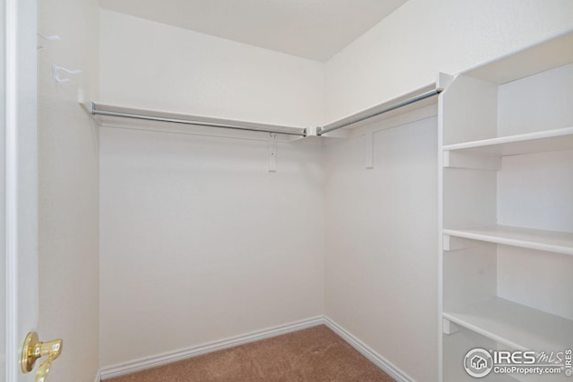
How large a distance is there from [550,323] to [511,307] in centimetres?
15

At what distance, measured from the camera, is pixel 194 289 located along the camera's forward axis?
212 centimetres

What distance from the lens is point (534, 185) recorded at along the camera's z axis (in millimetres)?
1190

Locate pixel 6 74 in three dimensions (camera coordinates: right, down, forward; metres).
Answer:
(-0.51, -0.21, 0.48)

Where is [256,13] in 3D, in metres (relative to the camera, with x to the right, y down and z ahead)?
(-0.22, -1.27, 1.89)

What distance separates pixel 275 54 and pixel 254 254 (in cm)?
182

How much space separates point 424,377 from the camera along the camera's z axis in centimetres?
168

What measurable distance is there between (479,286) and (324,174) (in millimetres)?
1598

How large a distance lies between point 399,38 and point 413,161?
0.85 meters

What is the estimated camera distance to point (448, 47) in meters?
1.52

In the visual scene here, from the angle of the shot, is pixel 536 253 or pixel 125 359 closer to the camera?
pixel 536 253

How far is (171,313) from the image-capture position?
205 centimetres

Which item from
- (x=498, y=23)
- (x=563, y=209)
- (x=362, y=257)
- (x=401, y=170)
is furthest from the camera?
(x=362, y=257)

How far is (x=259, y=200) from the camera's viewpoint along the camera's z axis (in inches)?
92.4

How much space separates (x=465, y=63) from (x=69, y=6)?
77.9 inches

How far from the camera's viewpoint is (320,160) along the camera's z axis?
8.63 ft

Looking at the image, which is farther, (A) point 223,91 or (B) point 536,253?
(A) point 223,91

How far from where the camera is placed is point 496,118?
1298mm

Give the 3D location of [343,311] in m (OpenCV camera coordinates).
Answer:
(0.52, 1.09, 2.39)

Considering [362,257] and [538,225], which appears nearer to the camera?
[538,225]

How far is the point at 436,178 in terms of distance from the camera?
162cm

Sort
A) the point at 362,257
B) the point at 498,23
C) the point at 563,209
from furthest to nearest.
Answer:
the point at 362,257 > the point at 498,23 > the point at 563,209

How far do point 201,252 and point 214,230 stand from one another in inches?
7.9
